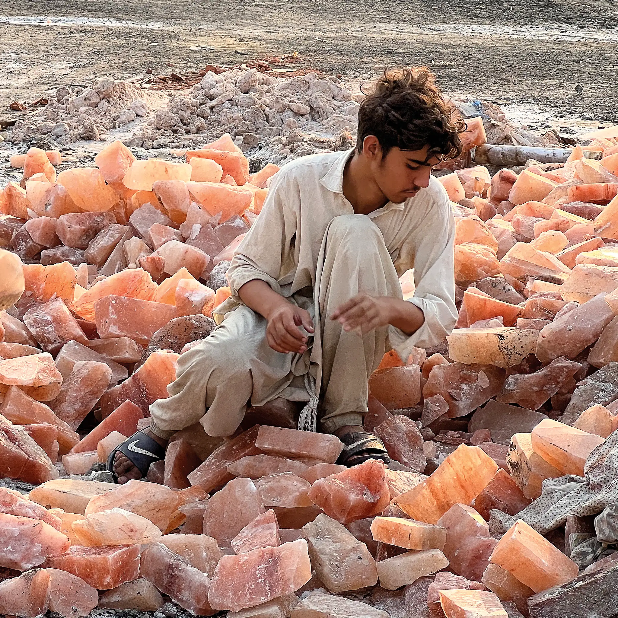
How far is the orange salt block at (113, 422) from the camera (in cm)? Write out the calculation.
Edge pixels: (71, 452), (130, 401)
True size ≈ 18.2 cm
Size in the image = √((130 - 71)² + (452 - 401)²) = 78 px
Focal length ≈ 1560 px
Distance from the camera = focal length × true size / size in the image = 1560 × 18.2 / 78 = 364.0 cm
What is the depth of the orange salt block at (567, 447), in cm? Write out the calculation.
Edge pixels: (531, 433), (589, 454)
True size ≈ 12.5 cm
Size in the image = √((589 - 531)² + (454 - 433)²) = 62 px
Distance from the camera = focal length × true size / size in the image = 1560 × 12.5 / 62 = 314.5 cm
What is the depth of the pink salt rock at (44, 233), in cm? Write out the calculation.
Edge pixels: (24, 225), (55, 225)
True size ≈ 9.5 cm
Size in the image = 55 - 24 = 31 px
Distance from the camera = focal length × true size / size in the image = 1560 × 9.5 / 31 = 478.1 cm
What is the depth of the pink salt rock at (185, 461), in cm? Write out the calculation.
Edge pixels: (182, 438), (182, 489)
True size ≈ 10.9 cm
Size in the image = 489 - 438 = 51 px
Distance from the camera = focal length × true size / size in the image = 1560 × 10.9 / 51 = 333.4 cm
